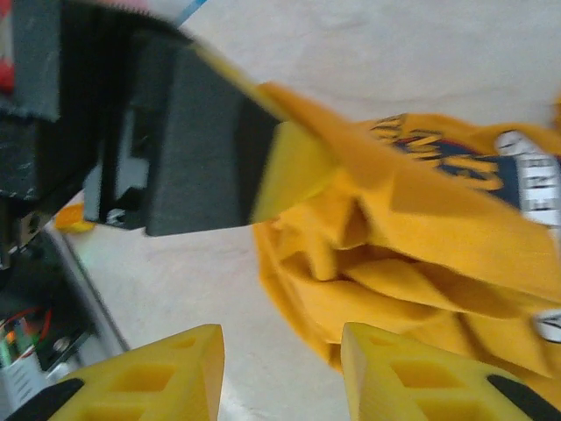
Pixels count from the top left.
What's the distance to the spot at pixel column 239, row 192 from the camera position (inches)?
4.1 in.
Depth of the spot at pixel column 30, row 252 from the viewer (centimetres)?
43.9 cm.
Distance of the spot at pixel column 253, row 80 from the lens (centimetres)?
46.3 cm.
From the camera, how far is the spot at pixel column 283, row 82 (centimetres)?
44.0 cm.
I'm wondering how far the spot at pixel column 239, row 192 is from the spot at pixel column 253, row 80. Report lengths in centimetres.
39.8 cm.
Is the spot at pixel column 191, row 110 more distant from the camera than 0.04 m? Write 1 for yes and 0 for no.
1
